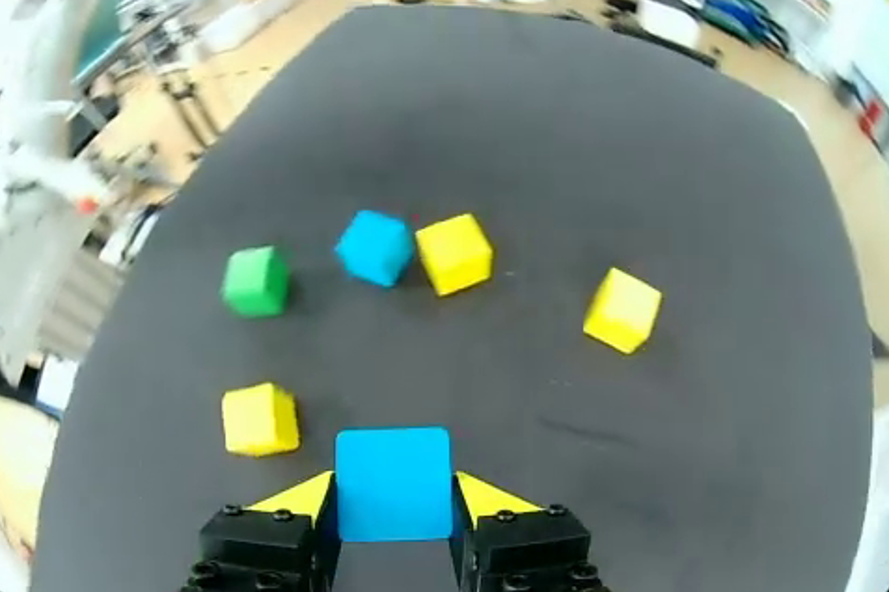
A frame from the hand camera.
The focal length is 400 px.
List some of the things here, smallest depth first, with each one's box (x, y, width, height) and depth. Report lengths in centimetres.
yellow cube: [583, 268, 79, 86]; 18.4 cm
yellow cube: [222, 383, 78, 73]; 18.5 cm
yellow cube: [416, 214, 76, 82]; 20.7 cm
green cube: [222, 246, 67, 70]; 21.7 cm

